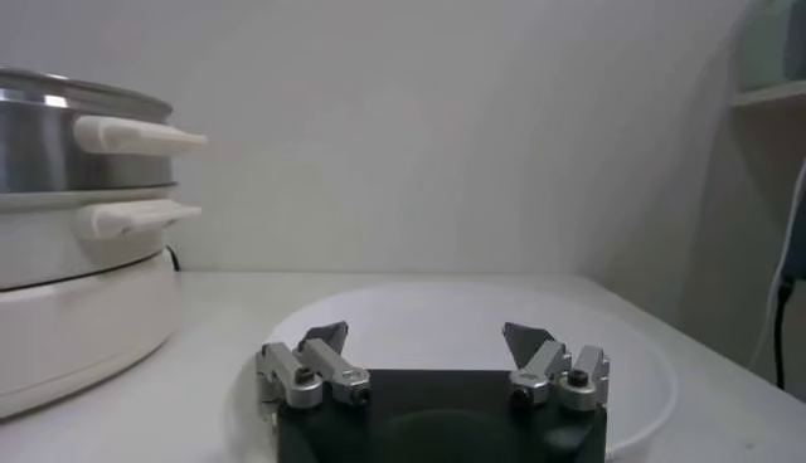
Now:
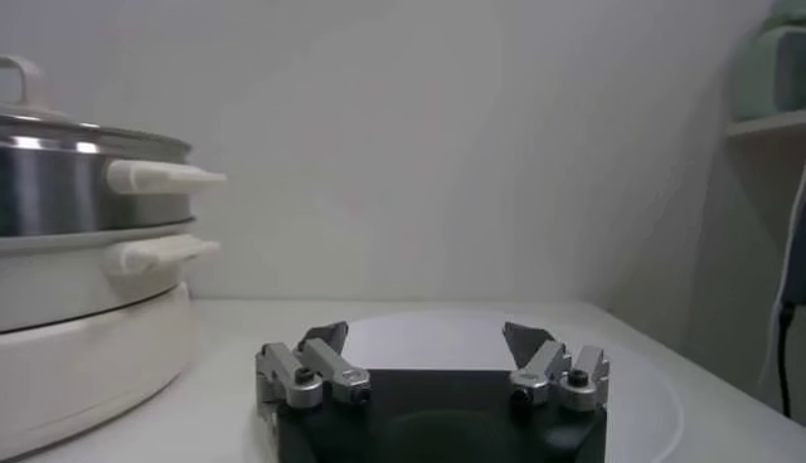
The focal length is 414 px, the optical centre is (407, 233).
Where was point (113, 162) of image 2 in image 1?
[81, 118]
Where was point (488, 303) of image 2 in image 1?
[482, 277]
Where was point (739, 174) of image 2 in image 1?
[743, 147]
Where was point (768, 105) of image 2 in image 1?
[777, 74]
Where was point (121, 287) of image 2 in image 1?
[95, 252]
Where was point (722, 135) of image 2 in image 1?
[727, 105]
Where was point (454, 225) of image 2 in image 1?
[448, 198]
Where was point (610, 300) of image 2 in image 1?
[606, 275]
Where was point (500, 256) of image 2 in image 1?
[496, 229]
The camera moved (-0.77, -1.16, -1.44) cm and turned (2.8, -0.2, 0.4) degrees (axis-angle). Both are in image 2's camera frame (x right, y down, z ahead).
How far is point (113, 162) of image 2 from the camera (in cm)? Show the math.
Match in image 1: (81, 118)
Lens distortion: small
Without the rotation = (81, 118) rotated by (-2.8, 0.2, -0.4) degrees = (87, 142)
Shift in x = 87 - 113 = -26 px
Pixels from centre = 87 - 407 = -320 px
Depth = (focal length · move right - pixels from centre · move ahead) / shift = (414 · (-0.77) - (-320) · (-1.44)) / (-26) = (-318.78 - 460.8) / (-26) = -779.58 / (-26) = 30.0 cm
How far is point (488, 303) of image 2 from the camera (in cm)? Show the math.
Match in image 1: (482, 277)
Lens distortion: small
Without the rotation = (482, 277) rotated by (-2.8, 0.2, -0.4) degrees = (484, 297)
Shift in y = 297 - 303 = -6 px, too small to triangulate
Estimated depth ≈ 69.4 cm
